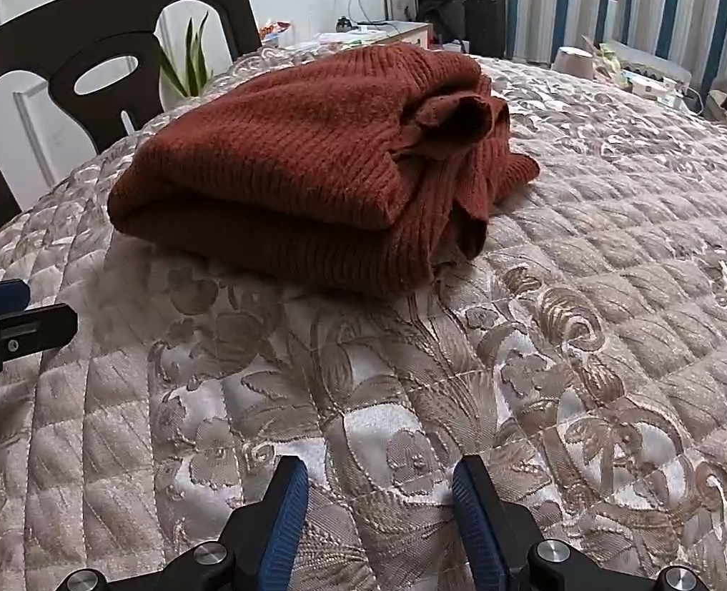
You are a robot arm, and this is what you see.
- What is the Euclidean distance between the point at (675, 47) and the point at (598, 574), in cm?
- 438.5 centimetres or so.
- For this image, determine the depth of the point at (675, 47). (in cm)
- 267.1 centimetres from the camera.
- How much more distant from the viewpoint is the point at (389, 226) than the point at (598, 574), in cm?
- Roughly 8.3 centimetres.
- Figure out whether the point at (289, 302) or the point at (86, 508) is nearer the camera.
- That's the point at (86, 508).
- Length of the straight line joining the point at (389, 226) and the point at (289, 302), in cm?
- About 5.6 centimetres, straight-line.
